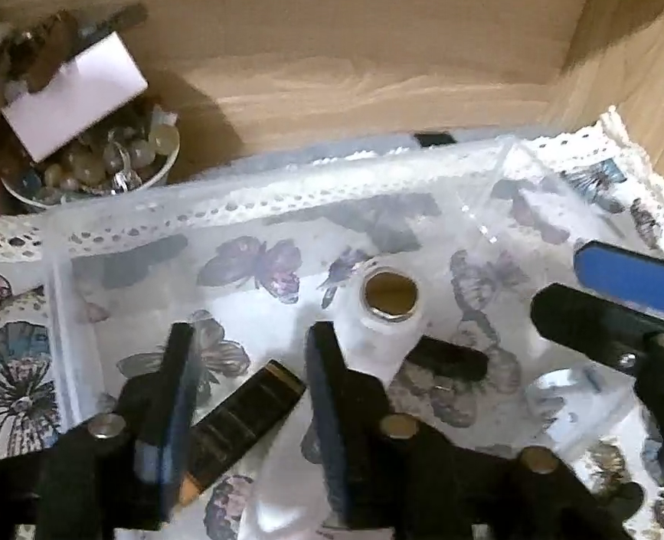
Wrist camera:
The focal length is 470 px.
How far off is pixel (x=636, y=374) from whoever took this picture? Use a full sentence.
Pixel (x=636, y=374) sits 11.4 cm from the camera.
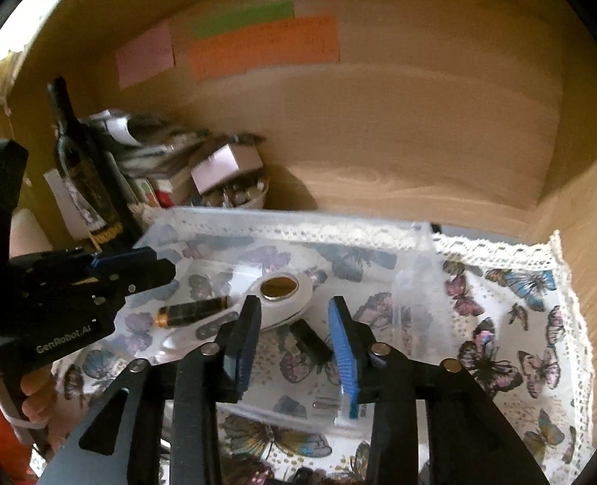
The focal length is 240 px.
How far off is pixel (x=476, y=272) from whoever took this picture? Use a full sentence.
Pixel (x=476, y=272) sits 22.2 cm from the camera.
